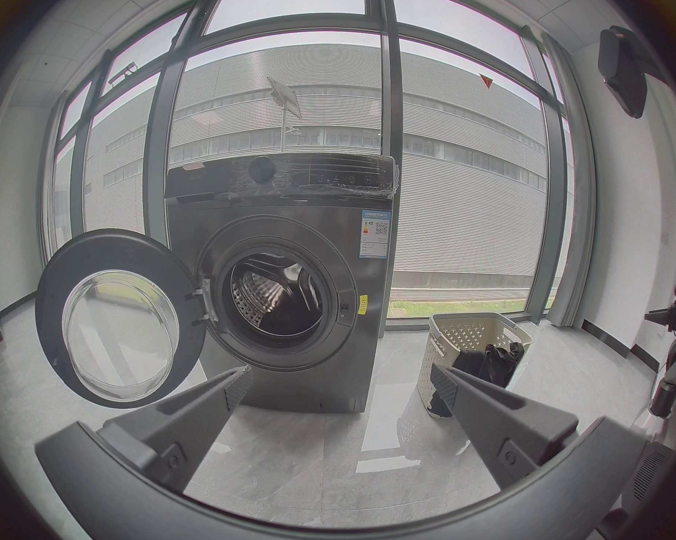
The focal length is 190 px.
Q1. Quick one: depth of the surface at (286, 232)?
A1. I'd estimate 16.8 inches.

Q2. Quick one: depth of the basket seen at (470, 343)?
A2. I'd estimate 28.5 inches.

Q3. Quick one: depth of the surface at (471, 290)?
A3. I'd estimate 47.6 inches.

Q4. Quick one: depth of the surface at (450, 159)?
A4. I'd estimate 37.4 inches.

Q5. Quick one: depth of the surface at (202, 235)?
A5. I'd estimate 16.5 inches.

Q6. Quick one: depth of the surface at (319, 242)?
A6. I'd estimate 17.1 inches.

